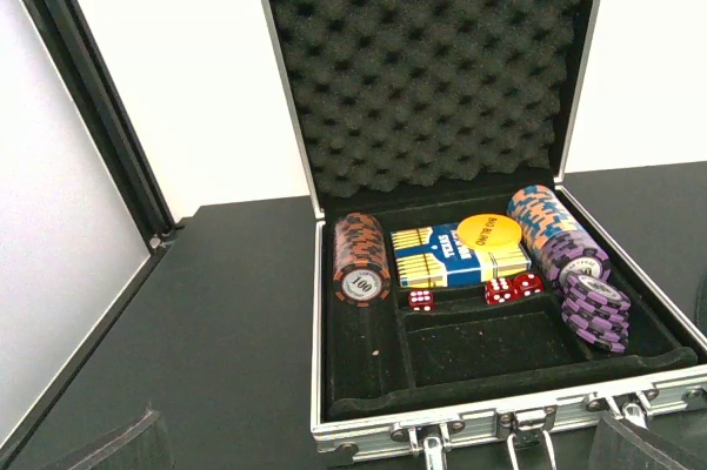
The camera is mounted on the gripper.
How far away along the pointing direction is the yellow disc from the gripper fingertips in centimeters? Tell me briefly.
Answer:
About 25.7 cm along the axis.
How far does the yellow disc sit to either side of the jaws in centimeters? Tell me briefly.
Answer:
Looks like 7.7 cm right.
